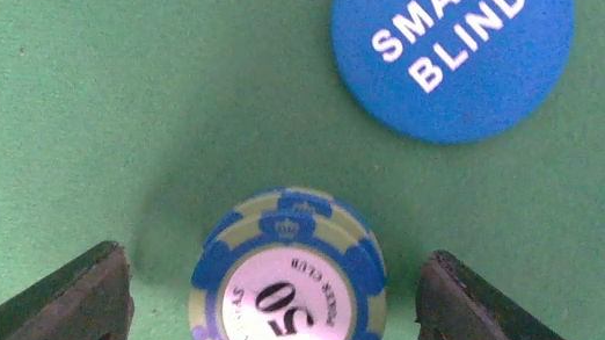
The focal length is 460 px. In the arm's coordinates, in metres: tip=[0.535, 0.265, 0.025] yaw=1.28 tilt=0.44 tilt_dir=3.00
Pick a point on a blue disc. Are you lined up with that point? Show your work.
Blue disc: pixel (453, 12)
Going straight down, the gripper lands at: (278, 271)
Error right in the picture: about 0.035 m
Error up in the picture: about 0.053 m
Picture right, in the arm's axes = (cos(yaw), sin(yaw)) = (cos(1.28), sin(1.28)) = (0.287, 0.958)
Picture up, in the arm's axes = (-sin(yaw), cos(yaw)) = (-0.958, 0.287)
Move = error right * picture right + error up * picture up = 0.035 * (0.287, 0.958) + 0.053 * (-0.958, 0.287) = (-0.041, 0.049) m
New position = tip + move = (0.535, 0.265) + (-0.041, 0.049) = (0.494, 0.314) m
Length of the move = sqrt((-0.041)^2 + 0.049^2) = 0.064 m
Lined up (within 0.02 m)? 0.064 >= 0.02, so no
